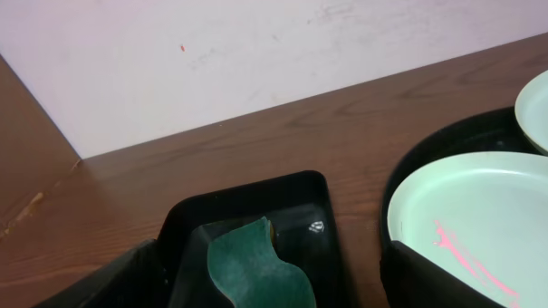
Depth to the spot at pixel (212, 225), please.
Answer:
36.6 centimeters.
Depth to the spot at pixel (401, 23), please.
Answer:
52.9 centimeters.
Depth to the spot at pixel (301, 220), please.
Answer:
32.9 centimeters.
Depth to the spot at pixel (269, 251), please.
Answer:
27.1 centimeters.
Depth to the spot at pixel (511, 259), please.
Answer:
22.6 centimeters.
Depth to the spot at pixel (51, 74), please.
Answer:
59.4 centimeters.
